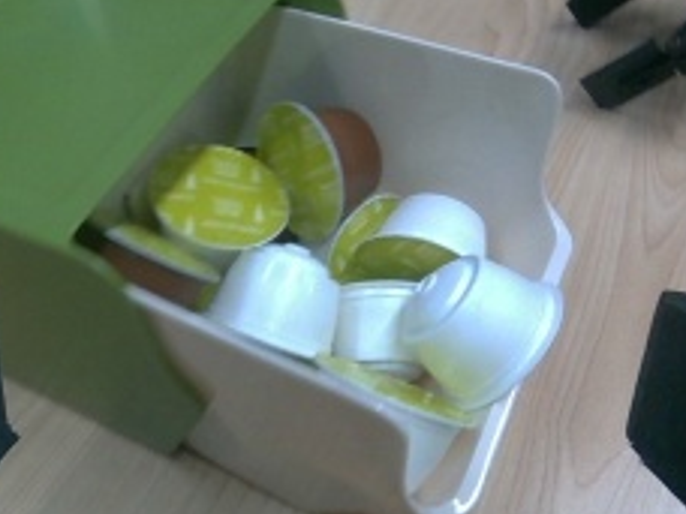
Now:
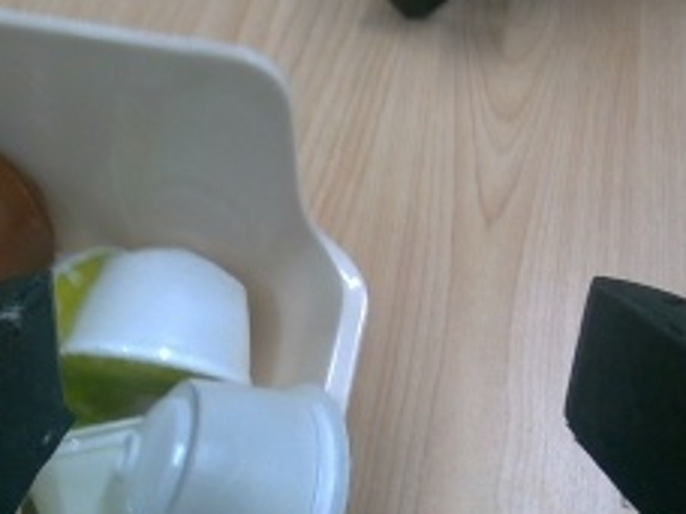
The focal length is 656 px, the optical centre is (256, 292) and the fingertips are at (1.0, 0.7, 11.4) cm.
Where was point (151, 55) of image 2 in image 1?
[482, 70]
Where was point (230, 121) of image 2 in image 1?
[514, 115]
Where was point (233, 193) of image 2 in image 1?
[497, 165]
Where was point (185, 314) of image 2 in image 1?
[458, 229]
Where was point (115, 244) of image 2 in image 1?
[400, 194]
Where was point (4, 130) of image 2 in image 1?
[368, 107]
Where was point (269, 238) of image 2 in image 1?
[507, 204]
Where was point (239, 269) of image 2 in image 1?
[484, 217]
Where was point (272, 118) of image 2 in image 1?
[542, 115]
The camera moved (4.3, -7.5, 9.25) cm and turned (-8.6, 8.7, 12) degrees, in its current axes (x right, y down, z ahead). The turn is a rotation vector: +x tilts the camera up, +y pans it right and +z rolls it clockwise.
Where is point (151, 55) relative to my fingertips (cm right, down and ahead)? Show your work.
Same point in image 1: (482, 70)
Lens distortion: small
Corrected for the turn = (482, 70) rotated by (8.6, -8.7, -12) degrees = (325, -70)
Shift in x = 325 - 151 = 174 px
Pixels from centre = 325 - 256 = 69 px
Depth = (focal length * move right - pixels from centre * move ahead) / shift = (656 * 4.3 - 69 * 9.25) / 174 = (2820.8 - 638.25) / 174 = 2182.55 / 174 = 12.5 cm
Right of the camera = (x - centre x) * depth / focal length = (151 - 256) * 12.5 / 656 = -2.0 cm
Down from the camera = (y - centre y) * depth / focal length = (55 - 292) * 12.5 / 656 = -4.5 cm
From the fingertips = (right, down, depth) - fingertips = (-2.0, -4.5, 12.5) - (1.0, 0.7, 11.4) = (-3.0, -5.2, 1.1) cm
If I closed now, would that point be between the fingertips? no
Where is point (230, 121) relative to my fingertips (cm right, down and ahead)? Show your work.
Same point in image 1: (514, 115)
Lens distortion: small
Corrected for the turn = (514, 115) rotated by (8.6, -8.7, -12) degrees = (364, -26)
Shift in y = -26 - 121 = -147 px
Pixels from centre = -26 - 292 = -318 px
Depth = (focal length * move down - pixels from centre * move ahead) / shift = (656 * (-7.5) - (-318) * 9.25) / (-147) = (-4920 - (-2941.5)) / (-147) = -1978.5 / (-147) = 13.5 cm
Right of the camera = (x - centre x) * depth / focal length = (230 - 256) * 13.5 / 656 = -0.5 cm
Down from the camera = (y - centre y) * depth / focal length = (121 - 292) * 13.5 / 656 = -3.5 cm
From the fingertips = (right, down, depth) - fingertips = (-0.5, -3.5, 13.5) - (1.0, 0.7, 11.4) = (-1.5, -4.2, 2.1) cm
If I closed now, would that point be between the fingertips? no
